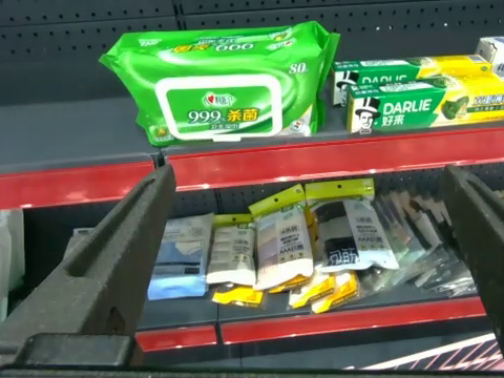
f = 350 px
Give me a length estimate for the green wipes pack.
~18.8 cm
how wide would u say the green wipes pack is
~10.9 cm
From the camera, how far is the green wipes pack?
~31.4 cm
